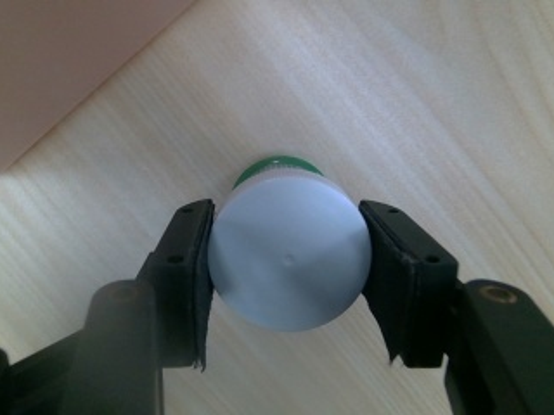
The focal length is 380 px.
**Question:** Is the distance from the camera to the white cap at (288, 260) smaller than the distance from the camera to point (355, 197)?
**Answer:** Yes

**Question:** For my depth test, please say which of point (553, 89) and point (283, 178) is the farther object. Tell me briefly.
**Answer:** From the camera's viewpoint, the farther of point (553, 89) and point (283, 178) is point (553, 89).

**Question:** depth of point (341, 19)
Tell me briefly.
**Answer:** Point (341, 19) appears at a camera distance of 13.7 cm.

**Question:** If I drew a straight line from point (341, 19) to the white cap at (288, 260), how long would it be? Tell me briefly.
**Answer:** The distance from point (341, 19) to the white cap at (288, 260) is 9.7 cm.

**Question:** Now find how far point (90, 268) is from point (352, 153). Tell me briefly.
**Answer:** The distance from point (352, 153) to point (90, 268) is 11.8 cm.

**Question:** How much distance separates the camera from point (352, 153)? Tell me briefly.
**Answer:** Point (352, 153) appears at a camera distance of 14.8 cm.

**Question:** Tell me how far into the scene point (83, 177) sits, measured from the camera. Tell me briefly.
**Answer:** Relative to the camera, point (83, 177) sits at a depth of 14.6 cm.

